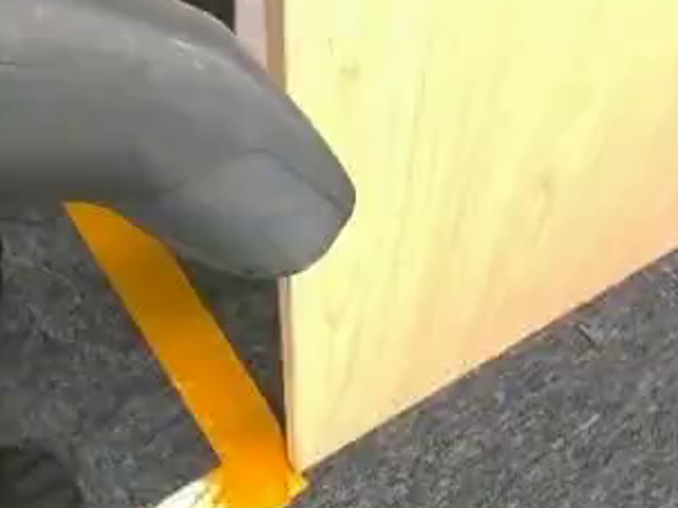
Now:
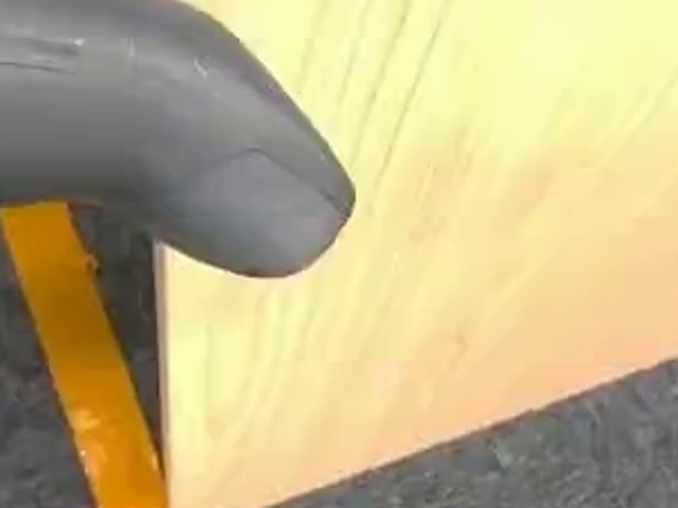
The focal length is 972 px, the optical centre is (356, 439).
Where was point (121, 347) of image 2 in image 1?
[208, 307]
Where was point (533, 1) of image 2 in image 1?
out of view
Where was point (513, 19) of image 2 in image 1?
out of view
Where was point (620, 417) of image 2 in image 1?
out of view
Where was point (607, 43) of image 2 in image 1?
out of view
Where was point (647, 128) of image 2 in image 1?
out of view
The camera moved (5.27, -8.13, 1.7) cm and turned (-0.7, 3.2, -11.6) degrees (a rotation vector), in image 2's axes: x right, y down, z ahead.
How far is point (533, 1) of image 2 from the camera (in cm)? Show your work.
In image 1: out of view, so can't triangulate
Depth ~ 30.8 cm
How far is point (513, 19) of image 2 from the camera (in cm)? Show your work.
In image 1: out of view, so can't triangulate
Depth ~ 31.2 cm
